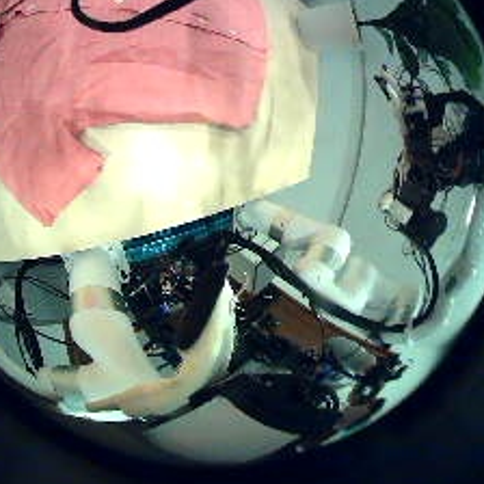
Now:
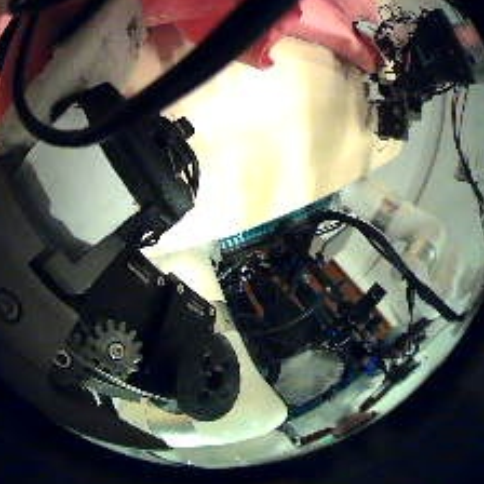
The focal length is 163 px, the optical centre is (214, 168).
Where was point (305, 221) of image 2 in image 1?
[206, 240]
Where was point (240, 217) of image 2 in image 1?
[132, 225]
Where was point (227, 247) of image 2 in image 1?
[136, 261]
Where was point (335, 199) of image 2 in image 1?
[237, 220]
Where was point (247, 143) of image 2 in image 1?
[128, 170]
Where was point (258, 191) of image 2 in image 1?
[142, 205]
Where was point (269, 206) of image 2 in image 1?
[155, 218]
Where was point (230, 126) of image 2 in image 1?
[115, 158]
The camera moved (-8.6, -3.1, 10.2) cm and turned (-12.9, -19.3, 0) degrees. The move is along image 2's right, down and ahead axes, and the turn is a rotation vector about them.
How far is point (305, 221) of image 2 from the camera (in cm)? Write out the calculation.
Match in image 1: (206, 240)
Lens distortion: too large to triangulate
Depth by eye ≈ 37.2 cm
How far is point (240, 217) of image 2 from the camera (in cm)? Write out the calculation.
Match in image 1: (132, 225)
Lens distortion: too large to triangulate
Depth by eye ≈ 21.9 cm
